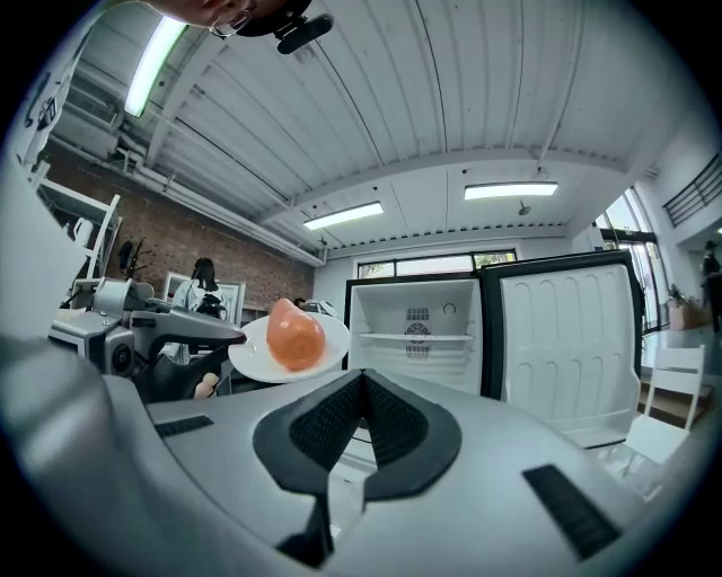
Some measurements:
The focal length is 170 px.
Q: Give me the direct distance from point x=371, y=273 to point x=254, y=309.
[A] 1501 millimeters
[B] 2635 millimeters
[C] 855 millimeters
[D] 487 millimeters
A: B
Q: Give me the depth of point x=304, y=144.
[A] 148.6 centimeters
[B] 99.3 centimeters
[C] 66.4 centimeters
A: A
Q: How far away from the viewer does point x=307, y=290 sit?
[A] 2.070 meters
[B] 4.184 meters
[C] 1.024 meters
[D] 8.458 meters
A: B
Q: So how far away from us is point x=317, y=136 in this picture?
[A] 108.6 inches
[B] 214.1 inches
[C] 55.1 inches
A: C
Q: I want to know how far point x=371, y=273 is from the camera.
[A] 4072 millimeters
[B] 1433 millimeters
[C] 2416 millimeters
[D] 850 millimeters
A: A
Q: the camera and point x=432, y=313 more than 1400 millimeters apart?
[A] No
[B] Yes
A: A
